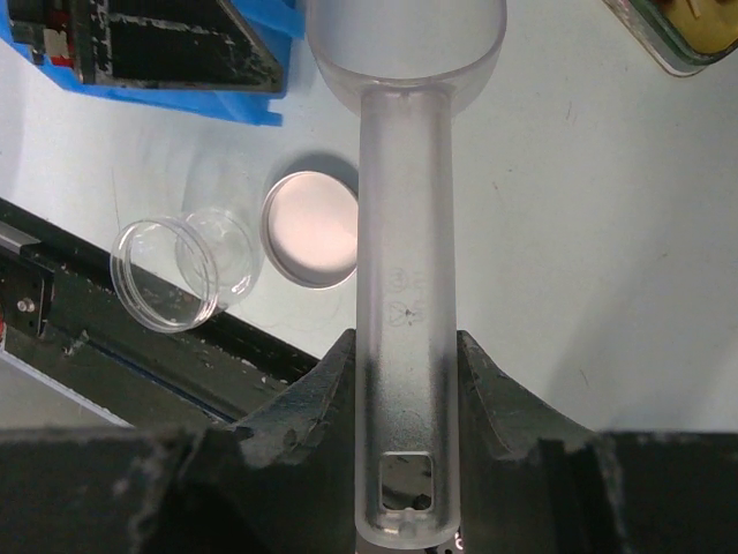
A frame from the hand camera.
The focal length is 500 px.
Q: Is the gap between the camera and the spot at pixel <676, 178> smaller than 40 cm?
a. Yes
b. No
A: a. Yes
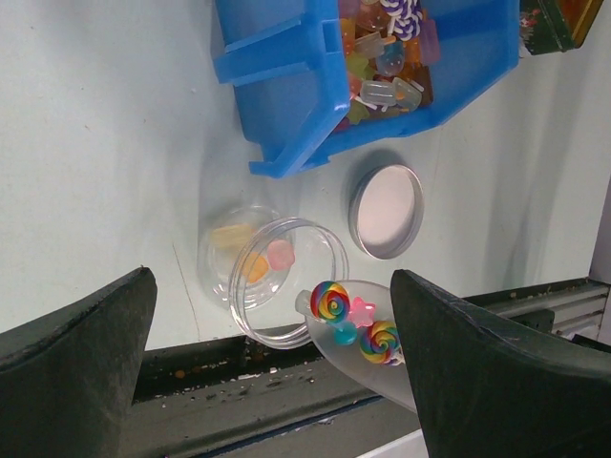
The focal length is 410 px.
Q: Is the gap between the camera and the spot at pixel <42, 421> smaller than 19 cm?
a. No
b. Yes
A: b. Yes
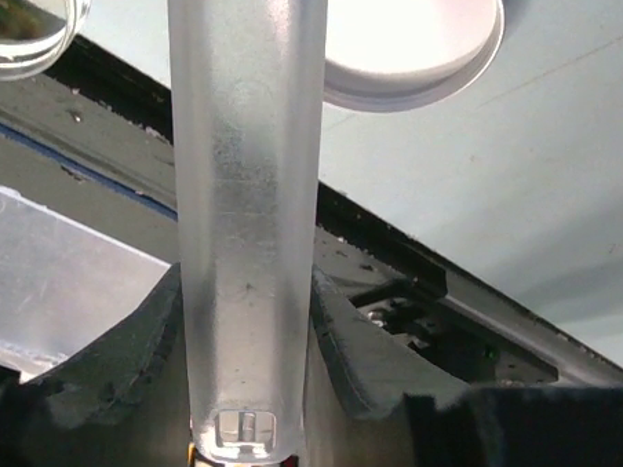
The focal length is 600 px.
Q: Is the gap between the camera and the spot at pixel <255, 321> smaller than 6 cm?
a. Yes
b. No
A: b. No
